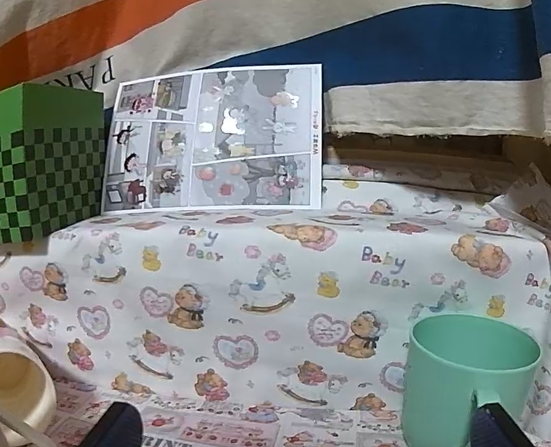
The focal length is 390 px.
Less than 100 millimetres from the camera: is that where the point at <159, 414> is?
no
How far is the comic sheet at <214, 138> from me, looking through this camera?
374 millimetres
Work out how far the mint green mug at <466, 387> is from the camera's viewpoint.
177 millimetres
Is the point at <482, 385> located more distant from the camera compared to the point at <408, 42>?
no
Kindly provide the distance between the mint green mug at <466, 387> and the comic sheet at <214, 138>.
307 millimetres
